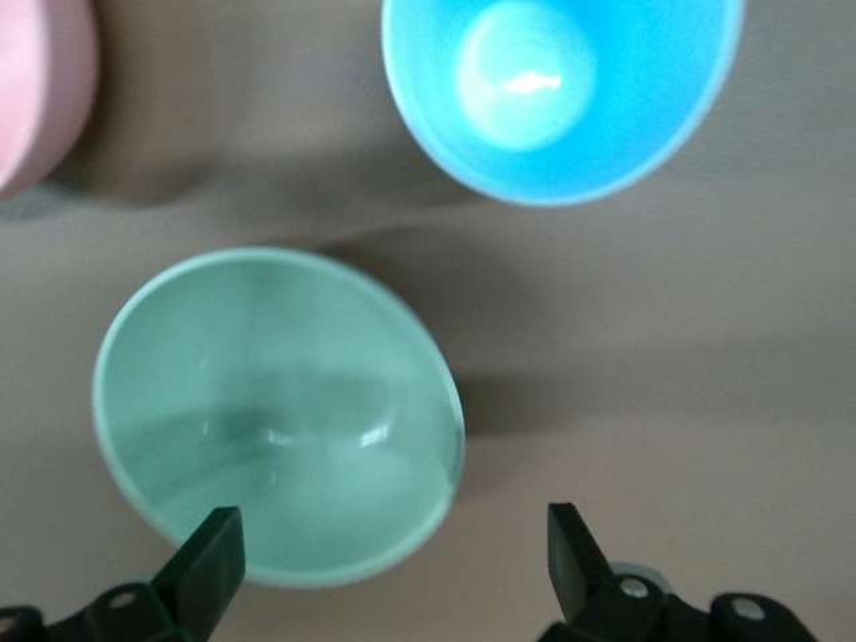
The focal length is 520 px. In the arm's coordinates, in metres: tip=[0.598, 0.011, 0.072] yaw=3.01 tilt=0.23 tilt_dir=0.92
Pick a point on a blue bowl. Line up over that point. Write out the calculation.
Blue bowl: pixel (545, 100)
Spot straight below the gripper: (417, 431)
Error right in the image ~ 0.046 m
Error up in the image ~ 0.126 m
Image right, in the arm's axes = (cos(yaw), sin(yaw)) = (cos(3.01), sin(3.01)) = (-0.991, 0.131)
Image up, in the arm's axes = (-sin(yaw), cos(yaw)) = (-0.131, -0.991)
Move = error right * image right + error up * image up = 0.046 * (-0.991, 0.131) + 0.126 * (-0.131, -0.991) = (-0.062, -0.119) m
New position = tip + move = (0.598, 0.011) + (-0.062, -0.119) = (0.536, -0.108) m
Distance to move = sqrt((-0.062)**2 + (-0.119)**2) = 0.134 m
Lined up before moving (within 0.02 m)? 0.134 >= 0.02, so no
